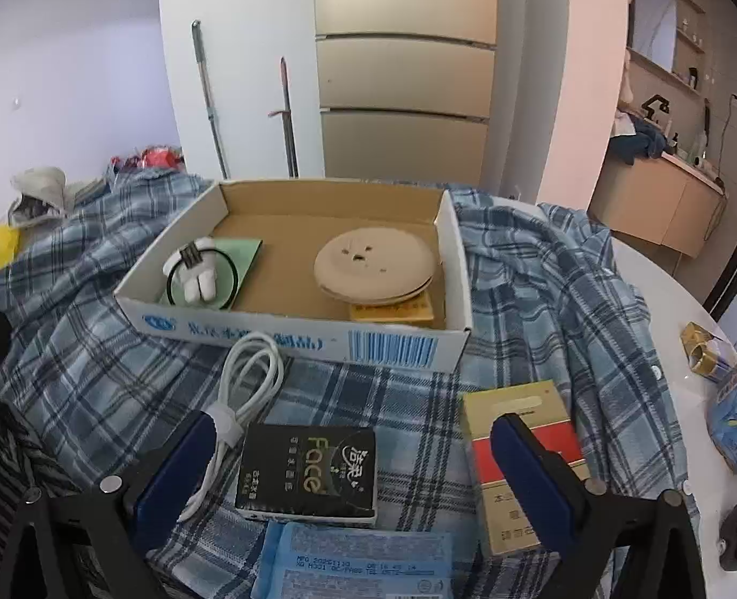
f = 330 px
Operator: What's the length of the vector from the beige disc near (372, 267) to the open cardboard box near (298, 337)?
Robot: Between the beige disc near (372, 267) and the open cardboard box near (298, 337), the distance is 3 inches.
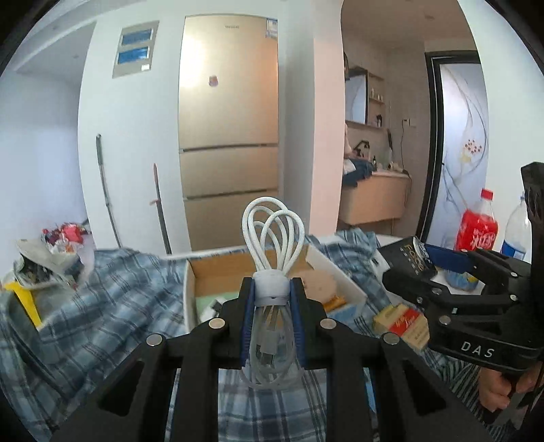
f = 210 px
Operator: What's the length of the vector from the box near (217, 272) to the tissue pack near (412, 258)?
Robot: Between the box near (217, 272) and the tissue pack near (412, 258), the distance is 13 inches.
